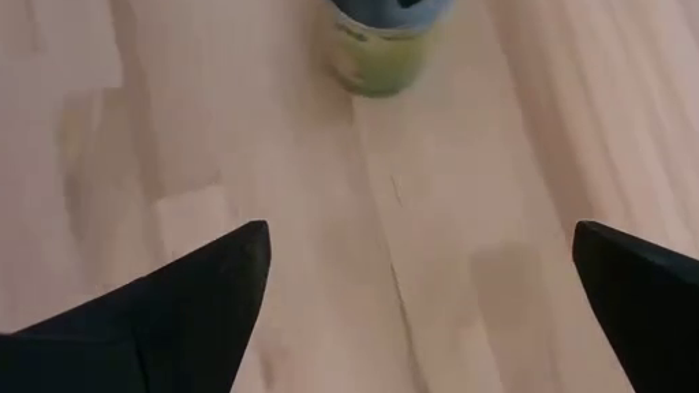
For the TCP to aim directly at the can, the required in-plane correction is one centimetre to the left and four centimetres up.
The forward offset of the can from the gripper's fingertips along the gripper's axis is twelve centimetres.
